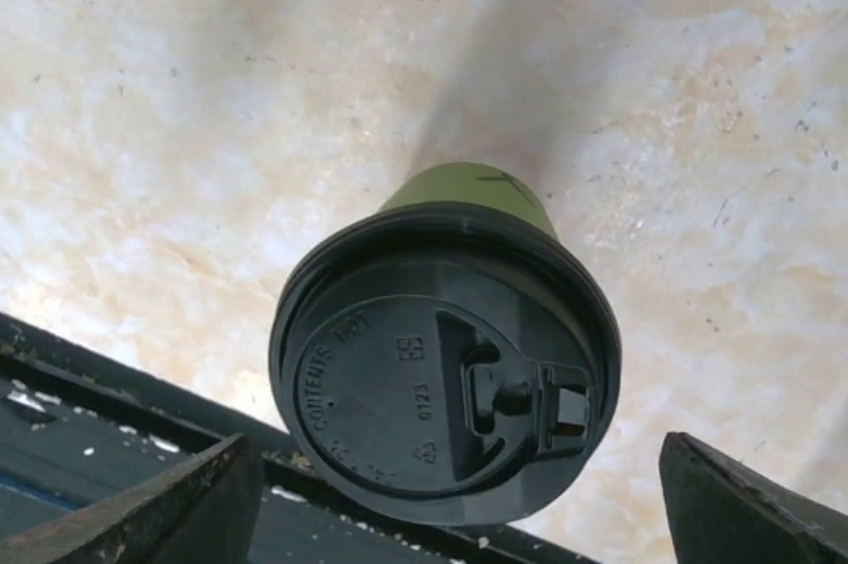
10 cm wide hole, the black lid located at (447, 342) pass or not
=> Yes.
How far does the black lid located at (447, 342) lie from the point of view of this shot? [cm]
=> ~15.9 cm.
